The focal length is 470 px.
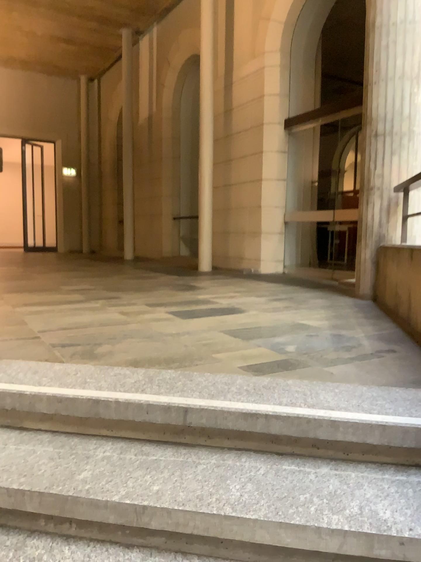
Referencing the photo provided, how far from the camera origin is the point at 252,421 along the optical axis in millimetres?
1492

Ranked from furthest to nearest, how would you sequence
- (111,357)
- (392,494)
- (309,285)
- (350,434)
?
(309,285), (111,357), (350,434), (392,494)

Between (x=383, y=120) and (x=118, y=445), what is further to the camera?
(x=383, y=120)

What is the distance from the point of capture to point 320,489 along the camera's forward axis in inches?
50.9

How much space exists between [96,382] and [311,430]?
788mm

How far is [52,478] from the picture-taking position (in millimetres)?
1348

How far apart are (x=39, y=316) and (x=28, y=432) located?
1.42 meters

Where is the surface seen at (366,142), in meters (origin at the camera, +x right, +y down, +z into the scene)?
(1.30, -1.10, 3.91)

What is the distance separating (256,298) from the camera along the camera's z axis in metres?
3.90

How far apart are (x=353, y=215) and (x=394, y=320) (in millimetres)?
1594

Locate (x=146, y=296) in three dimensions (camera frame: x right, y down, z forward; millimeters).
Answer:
(-530, 182, 3967)

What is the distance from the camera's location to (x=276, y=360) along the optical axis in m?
2.07

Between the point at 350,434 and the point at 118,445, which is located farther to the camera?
the point at 118,445

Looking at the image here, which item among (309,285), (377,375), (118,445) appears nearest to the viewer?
(118,445)

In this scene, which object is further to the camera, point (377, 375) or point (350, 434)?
point (377, 375)

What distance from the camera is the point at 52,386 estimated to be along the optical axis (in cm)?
168

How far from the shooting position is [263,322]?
2902 millimetres

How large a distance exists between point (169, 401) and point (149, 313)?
163 cm

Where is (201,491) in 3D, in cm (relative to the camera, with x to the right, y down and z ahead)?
(-2, 59, 128)

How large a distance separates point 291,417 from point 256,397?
0.17 metres

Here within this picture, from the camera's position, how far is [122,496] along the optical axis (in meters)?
1.27

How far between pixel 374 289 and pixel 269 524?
2.84 metres

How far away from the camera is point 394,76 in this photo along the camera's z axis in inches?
146
